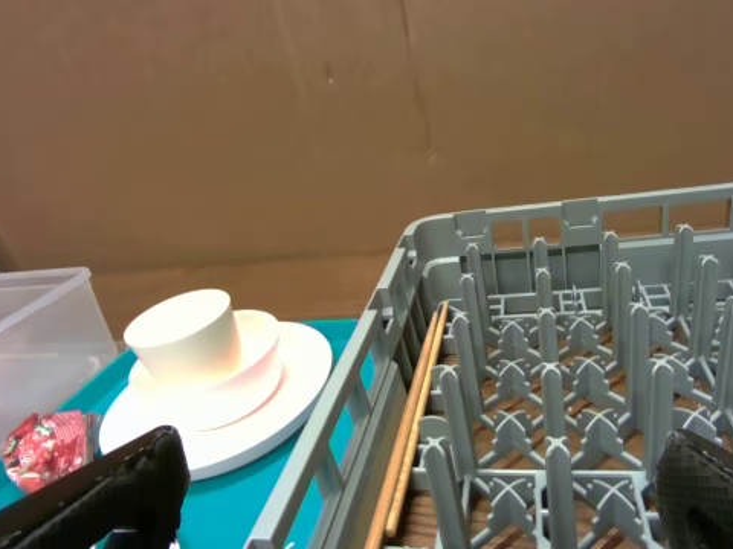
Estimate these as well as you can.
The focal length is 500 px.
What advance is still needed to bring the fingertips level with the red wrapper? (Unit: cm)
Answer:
About 21.1 centimetres along the axis.
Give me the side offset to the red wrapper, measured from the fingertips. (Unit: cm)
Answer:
Something like 28.5 centimetres left.
